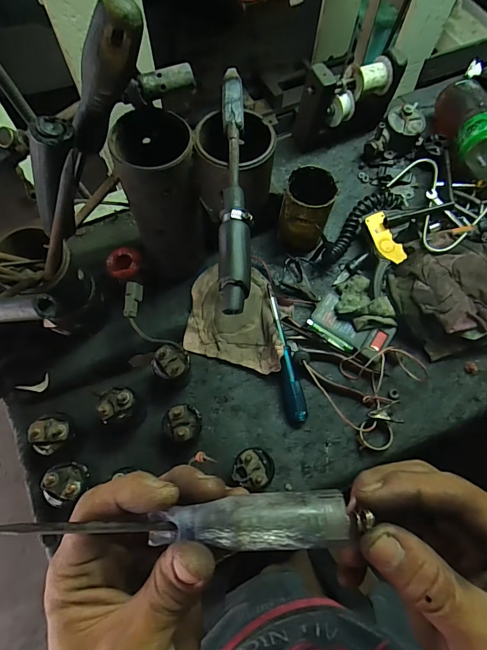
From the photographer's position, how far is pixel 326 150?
716mm

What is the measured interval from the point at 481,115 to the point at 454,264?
0.273 meters

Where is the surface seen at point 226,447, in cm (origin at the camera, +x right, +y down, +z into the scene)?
(-2.4, 17.0, 52.3)

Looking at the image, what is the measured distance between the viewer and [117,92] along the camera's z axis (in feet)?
0.841

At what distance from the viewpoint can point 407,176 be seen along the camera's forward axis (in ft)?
2.281

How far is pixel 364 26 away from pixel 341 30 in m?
0.277

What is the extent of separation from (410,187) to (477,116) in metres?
0.141

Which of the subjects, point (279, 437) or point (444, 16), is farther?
point (444, 16)

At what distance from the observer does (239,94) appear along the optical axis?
39.8 cm

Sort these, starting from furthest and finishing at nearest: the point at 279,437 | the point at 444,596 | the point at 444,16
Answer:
the point at 444,16, the point at 279,437, the point at 444,596

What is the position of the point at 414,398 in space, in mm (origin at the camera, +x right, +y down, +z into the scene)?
(251, 108, 552)

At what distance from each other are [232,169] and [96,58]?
0.167 metres

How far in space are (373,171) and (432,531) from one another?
63.9cm

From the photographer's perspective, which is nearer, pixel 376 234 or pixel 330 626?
pixel 330 626

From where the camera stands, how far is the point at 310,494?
17.4 centimetres

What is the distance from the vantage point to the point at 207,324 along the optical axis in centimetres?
57.0

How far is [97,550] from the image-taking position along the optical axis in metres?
0.185

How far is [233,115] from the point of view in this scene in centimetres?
38.8

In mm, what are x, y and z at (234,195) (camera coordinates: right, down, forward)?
(-8, -125, 363)

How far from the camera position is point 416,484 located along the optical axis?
178 millimetres

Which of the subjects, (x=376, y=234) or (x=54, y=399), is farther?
(x=376, y=234)

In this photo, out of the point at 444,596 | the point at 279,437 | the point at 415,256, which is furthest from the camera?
the point at 415,256

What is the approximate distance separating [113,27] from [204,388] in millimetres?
425
